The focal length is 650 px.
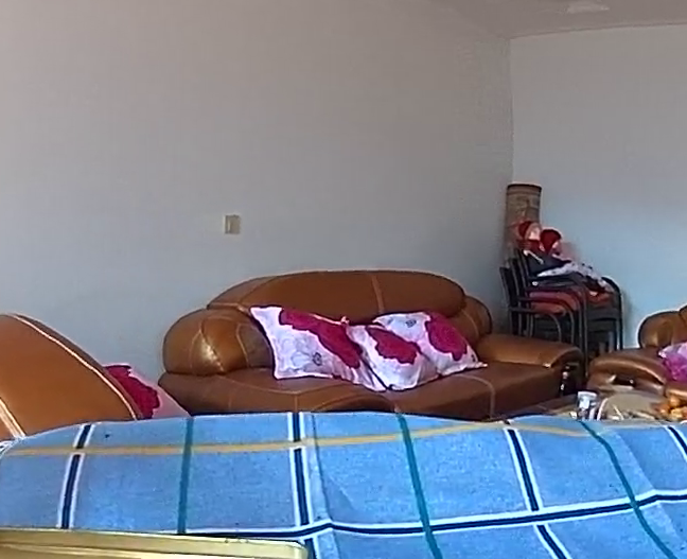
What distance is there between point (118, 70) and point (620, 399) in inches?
96.66

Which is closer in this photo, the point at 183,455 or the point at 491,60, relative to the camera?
the point at 183,455

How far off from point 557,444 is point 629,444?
0.06 meters

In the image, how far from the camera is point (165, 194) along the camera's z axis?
2.78 m

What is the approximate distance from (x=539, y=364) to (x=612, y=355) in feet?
1.54

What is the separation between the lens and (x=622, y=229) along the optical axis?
4.17 meters

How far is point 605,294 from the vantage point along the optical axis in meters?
3.99

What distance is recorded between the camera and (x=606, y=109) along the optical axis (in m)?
4.26

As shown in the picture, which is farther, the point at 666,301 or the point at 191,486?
the point at 666,301

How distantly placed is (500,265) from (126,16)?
3.04 metres

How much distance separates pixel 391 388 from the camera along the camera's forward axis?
2582 millimetres

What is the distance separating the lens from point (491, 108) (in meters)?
4.57

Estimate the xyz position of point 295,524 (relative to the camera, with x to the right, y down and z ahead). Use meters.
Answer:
(-0.030, 0.149, 0.375)

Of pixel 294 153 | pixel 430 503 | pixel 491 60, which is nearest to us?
pixel 430 503

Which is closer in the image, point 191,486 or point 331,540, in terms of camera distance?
point 331,540

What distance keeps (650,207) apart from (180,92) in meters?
3.03

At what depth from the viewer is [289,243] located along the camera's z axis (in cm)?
327.4

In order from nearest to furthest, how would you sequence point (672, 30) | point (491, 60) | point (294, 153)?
point (294, 153)
point (672, 30)
point (491, 60)

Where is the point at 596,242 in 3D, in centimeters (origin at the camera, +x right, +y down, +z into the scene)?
(173.7, -33.0, 429.1)

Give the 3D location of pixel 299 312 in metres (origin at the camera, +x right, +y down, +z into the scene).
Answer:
(-0.193, 0.144, 2.853)

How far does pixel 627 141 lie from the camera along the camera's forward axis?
13.671 feet

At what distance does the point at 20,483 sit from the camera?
0.38 metres

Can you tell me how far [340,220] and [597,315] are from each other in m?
1.74
